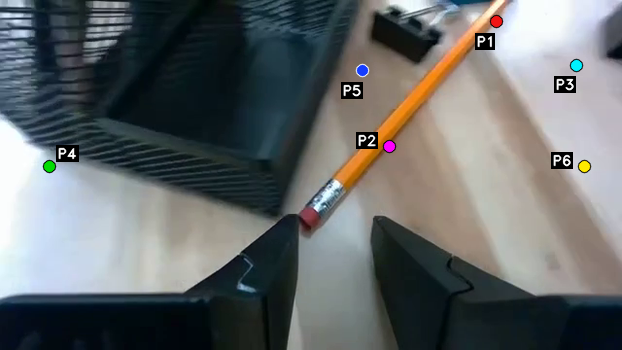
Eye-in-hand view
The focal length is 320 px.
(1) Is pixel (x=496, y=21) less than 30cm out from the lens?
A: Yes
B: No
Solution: A
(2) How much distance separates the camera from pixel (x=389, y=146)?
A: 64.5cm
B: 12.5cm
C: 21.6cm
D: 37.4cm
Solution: B
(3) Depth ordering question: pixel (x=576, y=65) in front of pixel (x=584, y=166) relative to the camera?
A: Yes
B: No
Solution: B
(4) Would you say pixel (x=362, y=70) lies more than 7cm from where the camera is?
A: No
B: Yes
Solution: B
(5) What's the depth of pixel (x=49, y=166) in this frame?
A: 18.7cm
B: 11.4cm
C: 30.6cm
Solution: B
